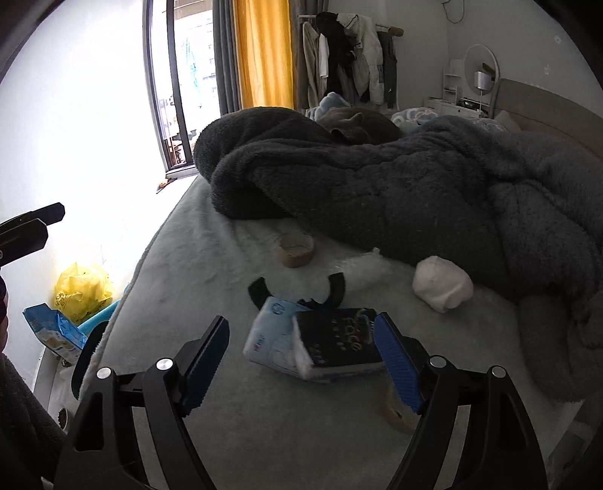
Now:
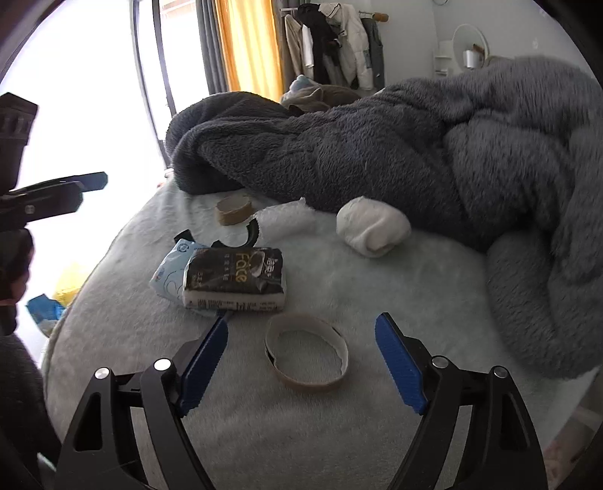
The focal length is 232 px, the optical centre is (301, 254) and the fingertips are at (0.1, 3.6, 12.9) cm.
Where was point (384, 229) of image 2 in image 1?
[460, 292]
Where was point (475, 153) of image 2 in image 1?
[530, 230]
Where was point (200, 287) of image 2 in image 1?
[324, 363]
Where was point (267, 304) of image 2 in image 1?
[380, 368]
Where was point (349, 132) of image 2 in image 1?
[412, 180]
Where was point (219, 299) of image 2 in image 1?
[344, 372]
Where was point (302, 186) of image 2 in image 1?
[371, 233]
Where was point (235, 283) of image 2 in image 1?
[353, 353]
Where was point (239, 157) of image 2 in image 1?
[302, 192]
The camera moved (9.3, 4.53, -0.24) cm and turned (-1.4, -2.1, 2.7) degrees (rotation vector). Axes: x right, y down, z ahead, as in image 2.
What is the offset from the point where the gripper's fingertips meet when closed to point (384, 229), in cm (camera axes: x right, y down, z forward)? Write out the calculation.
In image 1: (460, 292)
Lens distortion: too large to triangulate
Depth by eye: about 17.6 cm
Right of the camera: about 6.6 cm
Down from the camera: about -1.9 cm
Offset = (right, down, depth) - fingertips = (6.6, -1.9, 17.6) - (0.1, 3.6, 12.9) = (6.5, -5.5, 4.7) cm
If I closed now, would that point be between the fingertips? no
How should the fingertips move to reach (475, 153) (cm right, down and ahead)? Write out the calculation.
In image 1: (530, 230)
Lens distortion: too large to triangulate
Depth by eye: about 14.5 cm
Right of the camera: about 15.1 cm
Down from the camera: about -8.7 cm
Offset = (right, down, depth) - fingertips = (15.1, -8.7, 14.5) - (0.1, 3.6, 12.9) = (15.0, -12.3, 1.6) cm
If I closed now, would that point be between the fingertips? no
